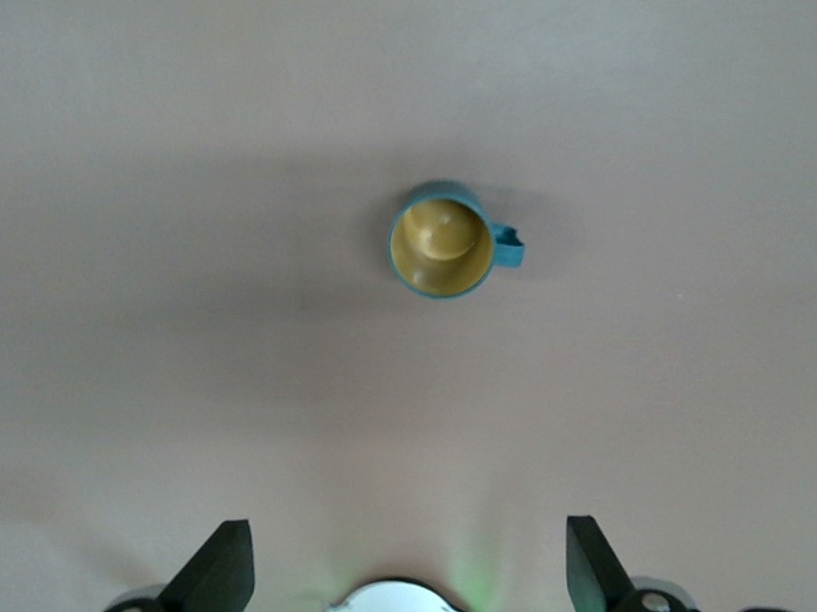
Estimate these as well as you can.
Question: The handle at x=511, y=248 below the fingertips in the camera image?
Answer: No.

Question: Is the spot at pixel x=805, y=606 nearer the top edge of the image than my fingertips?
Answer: No.

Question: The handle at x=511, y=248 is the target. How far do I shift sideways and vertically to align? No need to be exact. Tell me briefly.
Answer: 7 centimeters right and 10 centimeters up in the tool frame.

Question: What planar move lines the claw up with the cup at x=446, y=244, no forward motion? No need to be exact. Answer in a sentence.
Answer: Correction is 2 centimeters right and 10 centimeters up.

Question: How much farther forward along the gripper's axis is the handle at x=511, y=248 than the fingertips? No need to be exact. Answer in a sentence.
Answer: That'd be 29 centimeters.

